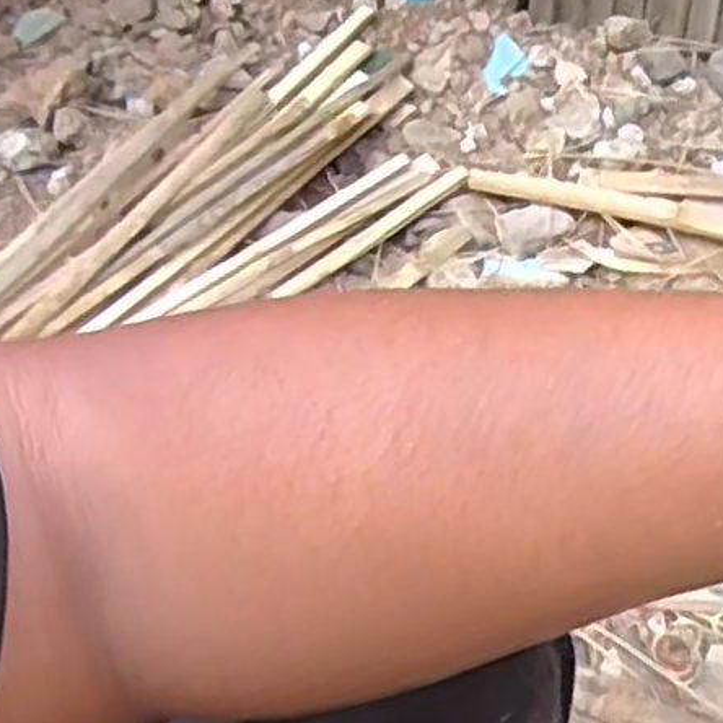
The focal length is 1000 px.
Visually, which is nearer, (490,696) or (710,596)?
(490,696)

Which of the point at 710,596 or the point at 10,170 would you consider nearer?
the point at 710,596

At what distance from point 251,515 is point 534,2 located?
38.62 inches

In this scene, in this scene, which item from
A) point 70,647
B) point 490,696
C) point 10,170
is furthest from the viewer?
point 10,170

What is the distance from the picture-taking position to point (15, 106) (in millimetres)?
1101

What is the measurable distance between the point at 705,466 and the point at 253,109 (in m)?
0.891

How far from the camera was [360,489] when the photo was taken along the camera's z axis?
0.217m

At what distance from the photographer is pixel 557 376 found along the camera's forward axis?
0.707 feet

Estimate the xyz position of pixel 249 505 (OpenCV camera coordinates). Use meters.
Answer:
(-0.024, 0.030, 0.223)

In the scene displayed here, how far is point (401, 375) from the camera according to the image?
221mm

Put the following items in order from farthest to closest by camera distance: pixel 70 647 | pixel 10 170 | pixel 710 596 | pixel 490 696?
pixel 10 170, pixel 710 596, pixel 490 696, pixel 70 647

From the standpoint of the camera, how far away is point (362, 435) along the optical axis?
217 mm

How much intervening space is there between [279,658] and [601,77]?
0.915m

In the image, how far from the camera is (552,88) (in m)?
1.045

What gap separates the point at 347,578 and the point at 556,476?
51 millimetres

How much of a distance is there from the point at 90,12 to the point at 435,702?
1050mm

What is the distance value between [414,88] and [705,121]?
0.311 metres

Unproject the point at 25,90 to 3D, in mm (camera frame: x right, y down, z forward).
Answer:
(-367, -299, 1100)

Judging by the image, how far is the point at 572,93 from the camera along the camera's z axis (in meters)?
1.035

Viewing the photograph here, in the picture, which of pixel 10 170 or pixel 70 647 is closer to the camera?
pixel 70 647

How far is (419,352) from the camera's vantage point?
8.85 inches

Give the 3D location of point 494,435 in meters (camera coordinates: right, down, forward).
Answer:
(0.029, 0.015, 0.215)

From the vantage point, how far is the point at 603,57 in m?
1.035
